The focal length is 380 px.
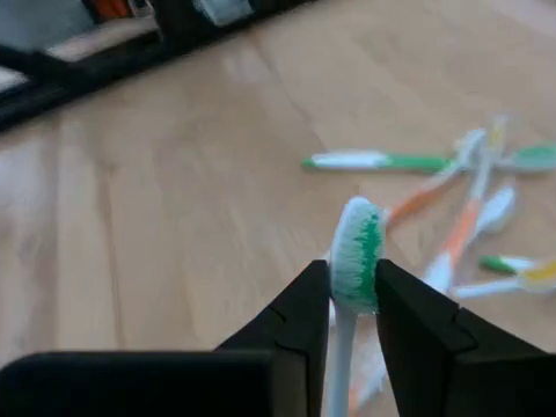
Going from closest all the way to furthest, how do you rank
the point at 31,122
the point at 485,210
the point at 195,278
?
the point at 485,210
the point at 195,278
the point at 31,122

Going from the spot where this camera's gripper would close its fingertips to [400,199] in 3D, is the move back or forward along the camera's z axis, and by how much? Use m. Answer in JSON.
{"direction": "forward", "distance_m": 0.151}

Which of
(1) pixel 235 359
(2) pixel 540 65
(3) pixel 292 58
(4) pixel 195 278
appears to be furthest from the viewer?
(3) pixel 292 58

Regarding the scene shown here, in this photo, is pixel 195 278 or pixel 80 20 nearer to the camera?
pixel 195 278

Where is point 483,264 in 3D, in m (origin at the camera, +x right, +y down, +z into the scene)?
(0.124, 0.034, 0.214)

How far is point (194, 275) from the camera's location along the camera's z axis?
27.0 cm

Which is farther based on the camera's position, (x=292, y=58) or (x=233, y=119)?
(x=292, y=58)

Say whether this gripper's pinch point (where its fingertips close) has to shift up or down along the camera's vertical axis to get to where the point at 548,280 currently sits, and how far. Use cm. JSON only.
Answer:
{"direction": "down", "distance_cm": 2.2}

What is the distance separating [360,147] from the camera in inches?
11.86

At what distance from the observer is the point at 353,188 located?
0.277m

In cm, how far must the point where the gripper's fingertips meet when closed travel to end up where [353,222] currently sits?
1.5

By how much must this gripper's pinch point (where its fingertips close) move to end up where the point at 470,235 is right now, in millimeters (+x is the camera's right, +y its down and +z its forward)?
(101, -2, 118)

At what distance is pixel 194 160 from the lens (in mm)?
346

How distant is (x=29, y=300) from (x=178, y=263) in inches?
4.69

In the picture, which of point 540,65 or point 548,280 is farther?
point 540,65

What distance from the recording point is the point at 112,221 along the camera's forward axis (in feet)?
1.067

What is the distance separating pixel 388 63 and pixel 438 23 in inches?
3.18

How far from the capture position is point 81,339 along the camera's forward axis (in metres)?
0.263

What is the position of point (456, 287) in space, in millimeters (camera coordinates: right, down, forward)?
(105, 47, 211)

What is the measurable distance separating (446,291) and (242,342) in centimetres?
18.3

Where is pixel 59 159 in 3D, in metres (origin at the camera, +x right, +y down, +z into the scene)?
(-0.221, -0.050, 0.403)

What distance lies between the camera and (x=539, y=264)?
0.205 meters

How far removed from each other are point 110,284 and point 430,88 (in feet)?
1.003

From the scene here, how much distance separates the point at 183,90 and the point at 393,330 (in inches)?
15.53

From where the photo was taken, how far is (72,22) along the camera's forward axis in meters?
2.404

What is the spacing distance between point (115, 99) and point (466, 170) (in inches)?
15.26

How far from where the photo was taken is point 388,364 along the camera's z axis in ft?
0.289
